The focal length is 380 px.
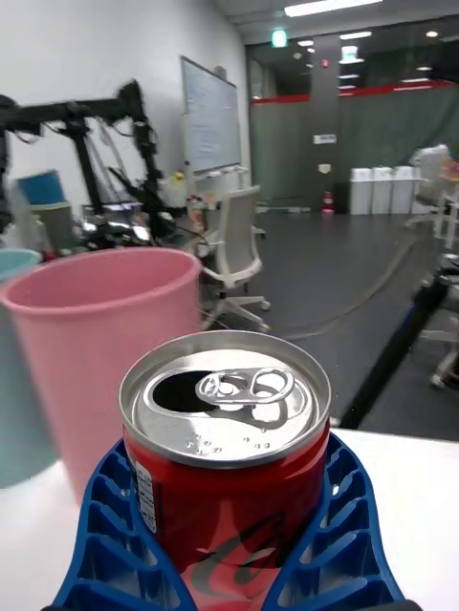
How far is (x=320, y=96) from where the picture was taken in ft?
19.273

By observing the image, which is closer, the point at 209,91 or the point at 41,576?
the point at 41,576

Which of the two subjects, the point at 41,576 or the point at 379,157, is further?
the point at 379,157

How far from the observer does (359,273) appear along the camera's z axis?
3.536 m

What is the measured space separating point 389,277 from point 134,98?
3.063 m

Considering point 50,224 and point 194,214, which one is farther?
point 194,214

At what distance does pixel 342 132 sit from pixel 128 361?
660.6cm

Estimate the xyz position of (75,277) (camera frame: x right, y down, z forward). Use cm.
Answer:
(-15.4, -3.2, 38.0)

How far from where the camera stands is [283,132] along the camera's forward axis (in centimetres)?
632.6

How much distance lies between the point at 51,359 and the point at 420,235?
5.236 m

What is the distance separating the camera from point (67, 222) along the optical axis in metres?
1.887

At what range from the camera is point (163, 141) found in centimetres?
339.0

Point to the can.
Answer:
[230,459]

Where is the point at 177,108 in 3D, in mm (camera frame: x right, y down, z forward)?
(-481, -1964, 3643)

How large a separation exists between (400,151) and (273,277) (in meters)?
3.728

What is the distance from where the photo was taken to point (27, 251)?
0.434m

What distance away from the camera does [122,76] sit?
2.729 m

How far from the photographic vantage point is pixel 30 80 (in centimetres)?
192.8
